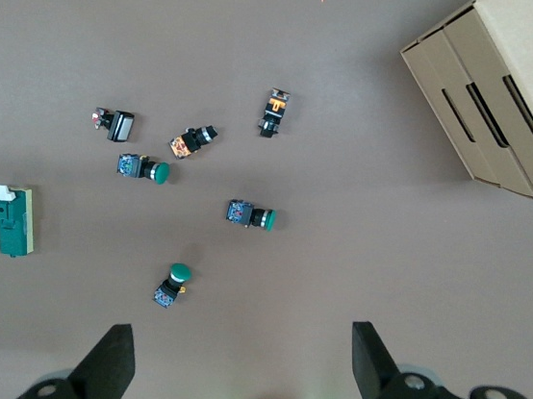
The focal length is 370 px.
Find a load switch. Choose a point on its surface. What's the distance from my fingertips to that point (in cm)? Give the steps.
Where the fingertips would meet: pixel (243, 329), depth ≈ 16.4 cm
Load switch: pixel (12, 221), depth ≈ 64.1 cm
Ahead = object depth − fingertip depth = 64.1 − 16.4 = 47.7 cm
Right of the fingertips ≈ -43.2 cm
Down from the fingertips ≈ -1.1 cm
Straight-line distance = √(ahead² + right² + down²) = √(47.7² + (-43.2)² + (-1.1)²) = 64.4 cm
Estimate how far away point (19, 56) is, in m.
0.625
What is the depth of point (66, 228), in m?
0.681
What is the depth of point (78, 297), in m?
0.707
